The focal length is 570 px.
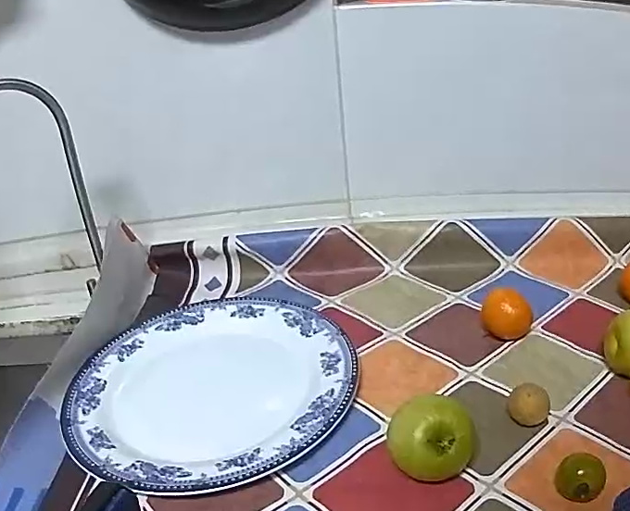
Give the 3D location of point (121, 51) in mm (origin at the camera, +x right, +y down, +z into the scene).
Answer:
(-186, -197, 500)

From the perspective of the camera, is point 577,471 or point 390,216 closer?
point 577,471

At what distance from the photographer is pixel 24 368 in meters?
0.503

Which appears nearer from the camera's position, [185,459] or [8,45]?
[185,459]

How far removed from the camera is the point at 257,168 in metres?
0.546

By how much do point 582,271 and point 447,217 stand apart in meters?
0.142

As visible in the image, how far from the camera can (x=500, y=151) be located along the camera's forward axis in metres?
0.520

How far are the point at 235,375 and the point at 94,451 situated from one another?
12.2 cm

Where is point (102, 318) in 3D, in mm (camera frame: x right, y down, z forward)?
(-182, 50, 461)

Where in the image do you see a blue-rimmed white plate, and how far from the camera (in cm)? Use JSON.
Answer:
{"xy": [212, 394], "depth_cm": 40.0}

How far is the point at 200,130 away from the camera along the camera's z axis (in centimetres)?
53.3

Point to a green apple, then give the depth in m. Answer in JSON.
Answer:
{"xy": [432, 438], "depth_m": 0.289}

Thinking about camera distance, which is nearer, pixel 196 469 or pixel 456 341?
pixel 196 469

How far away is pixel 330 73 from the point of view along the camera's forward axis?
0.502 metres

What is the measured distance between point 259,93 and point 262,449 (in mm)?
324

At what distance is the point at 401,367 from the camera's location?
40.5cm

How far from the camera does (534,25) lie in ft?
1.524

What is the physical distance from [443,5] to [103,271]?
1.235 ft

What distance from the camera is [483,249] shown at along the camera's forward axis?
1.713 feet
